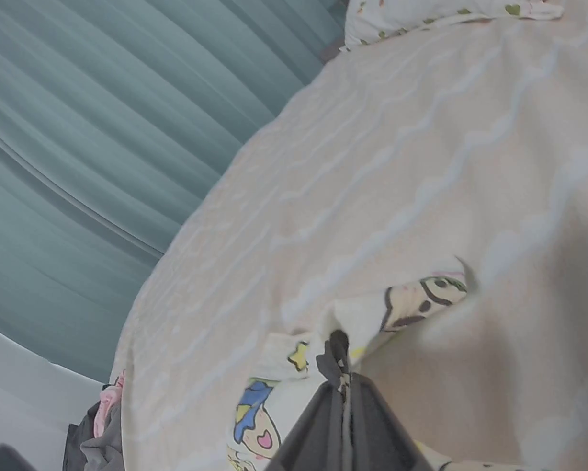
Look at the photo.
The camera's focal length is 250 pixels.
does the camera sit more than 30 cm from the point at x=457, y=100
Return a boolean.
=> False
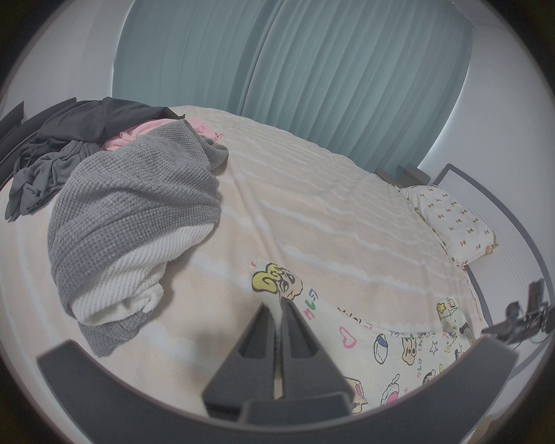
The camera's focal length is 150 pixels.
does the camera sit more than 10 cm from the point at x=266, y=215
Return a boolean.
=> True
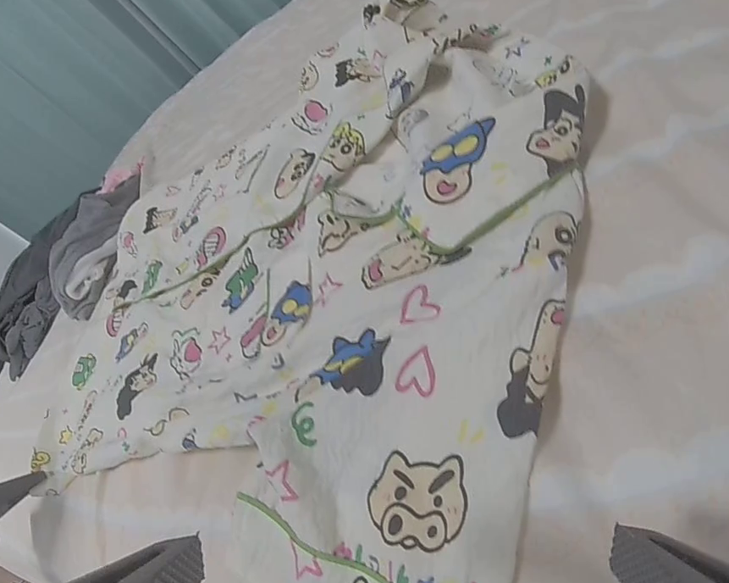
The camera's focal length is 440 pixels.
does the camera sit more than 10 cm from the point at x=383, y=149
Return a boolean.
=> True
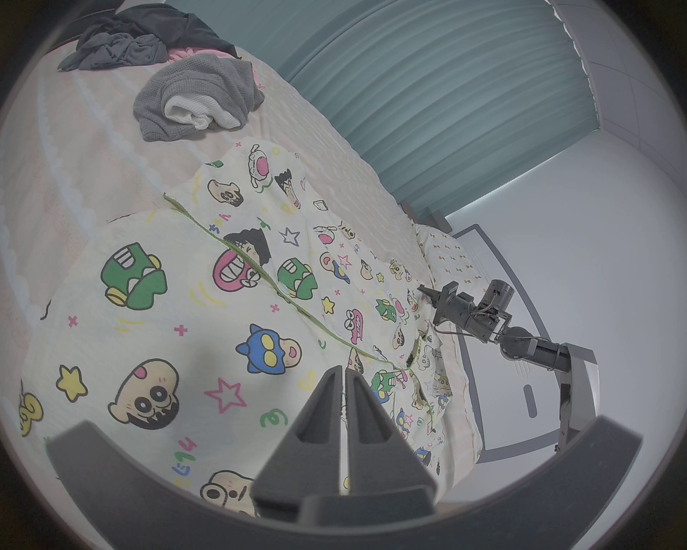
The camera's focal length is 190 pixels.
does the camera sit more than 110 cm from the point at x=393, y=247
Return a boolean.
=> False
